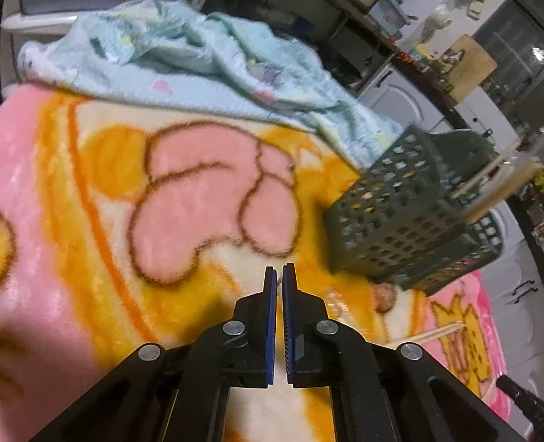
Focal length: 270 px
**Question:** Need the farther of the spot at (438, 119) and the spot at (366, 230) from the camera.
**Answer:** the spot at (438, 119)

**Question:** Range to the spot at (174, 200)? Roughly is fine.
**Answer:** ~17 cm

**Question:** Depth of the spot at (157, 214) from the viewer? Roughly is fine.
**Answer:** ~16 cm

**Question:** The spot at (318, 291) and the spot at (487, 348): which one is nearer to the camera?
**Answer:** the spot at (318, 291)

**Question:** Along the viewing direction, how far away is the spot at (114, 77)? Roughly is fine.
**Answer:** ~19 cm

